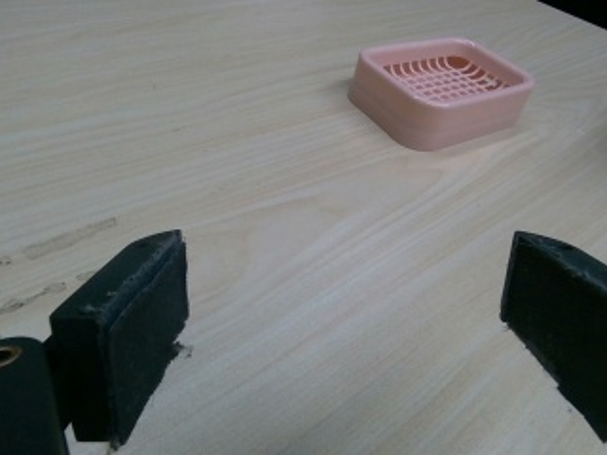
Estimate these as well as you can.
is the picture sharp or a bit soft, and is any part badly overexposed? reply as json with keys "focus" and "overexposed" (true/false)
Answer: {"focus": "a bit soft", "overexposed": false}
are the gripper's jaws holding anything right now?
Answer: no, there's nothing between the jaws.
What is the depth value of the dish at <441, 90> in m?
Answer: Depth: 0.302 metres.
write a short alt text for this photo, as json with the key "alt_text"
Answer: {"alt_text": "a pink soap dish with a grid insert on a pale wood-grain table, seen past two dark gripper jaws"}
